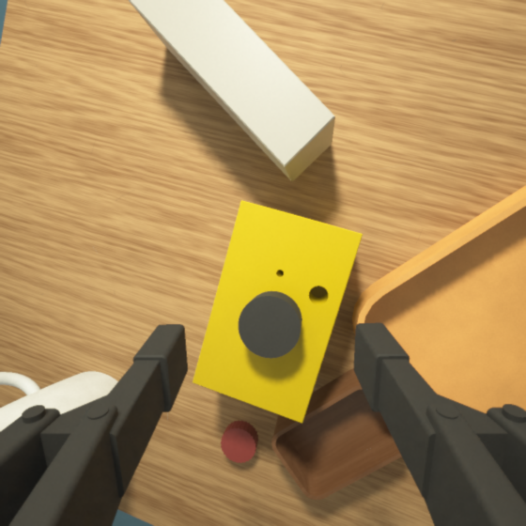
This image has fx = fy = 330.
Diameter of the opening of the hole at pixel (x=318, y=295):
12 mm
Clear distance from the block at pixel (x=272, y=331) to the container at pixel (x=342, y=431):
10 mm
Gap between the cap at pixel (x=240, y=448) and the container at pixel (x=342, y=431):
19 mm
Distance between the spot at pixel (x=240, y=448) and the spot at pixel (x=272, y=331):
140 mm
